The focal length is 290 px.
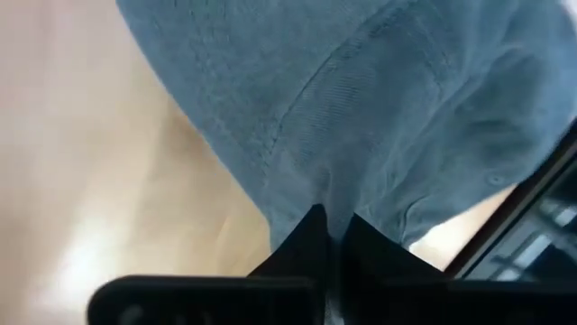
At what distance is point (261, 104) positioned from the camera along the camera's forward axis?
0.142m

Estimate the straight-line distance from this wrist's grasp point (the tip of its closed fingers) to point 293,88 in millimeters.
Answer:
64

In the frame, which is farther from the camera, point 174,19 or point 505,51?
point 505,51

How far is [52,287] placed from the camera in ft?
0.543

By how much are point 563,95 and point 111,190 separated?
0.842 ft

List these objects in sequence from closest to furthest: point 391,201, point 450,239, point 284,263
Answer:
point 284,263
point 391,201
point 450,239

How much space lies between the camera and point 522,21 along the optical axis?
0.485 feet

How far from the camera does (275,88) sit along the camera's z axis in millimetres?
140

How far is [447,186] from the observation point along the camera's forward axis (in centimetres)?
17.9

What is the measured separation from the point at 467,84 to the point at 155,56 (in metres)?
0.156

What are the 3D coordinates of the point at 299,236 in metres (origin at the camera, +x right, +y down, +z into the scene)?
(0.002, 0.018, 0.075)

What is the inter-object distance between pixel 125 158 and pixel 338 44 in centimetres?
11.5

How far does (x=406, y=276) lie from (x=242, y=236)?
0.137 metres

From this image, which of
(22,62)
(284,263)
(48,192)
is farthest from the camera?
(48,192)

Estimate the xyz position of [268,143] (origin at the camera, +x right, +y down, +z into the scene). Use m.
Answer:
(-0.011, -0.010, 0.146)

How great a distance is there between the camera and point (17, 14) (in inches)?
4.16

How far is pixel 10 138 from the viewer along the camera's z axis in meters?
0.124

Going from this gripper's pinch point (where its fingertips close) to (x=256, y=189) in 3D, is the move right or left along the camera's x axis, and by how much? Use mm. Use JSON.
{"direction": "left", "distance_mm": 28}

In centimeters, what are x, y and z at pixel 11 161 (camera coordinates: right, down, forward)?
(-12.4, -0.2, 12.9)

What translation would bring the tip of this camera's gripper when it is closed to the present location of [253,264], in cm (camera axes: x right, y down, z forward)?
(-3.5, 4.8, 8.6)

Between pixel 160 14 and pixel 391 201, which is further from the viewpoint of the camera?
pixel 391 201

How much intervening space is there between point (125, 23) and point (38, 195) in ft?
0.305

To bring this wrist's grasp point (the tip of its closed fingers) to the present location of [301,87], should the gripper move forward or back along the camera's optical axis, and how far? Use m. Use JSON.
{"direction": "forward", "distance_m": 0.031}

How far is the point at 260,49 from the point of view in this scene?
0.134 meters

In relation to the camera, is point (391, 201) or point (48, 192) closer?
point (48, 192)

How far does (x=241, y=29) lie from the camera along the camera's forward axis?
128mm

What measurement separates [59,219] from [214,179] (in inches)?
3.14
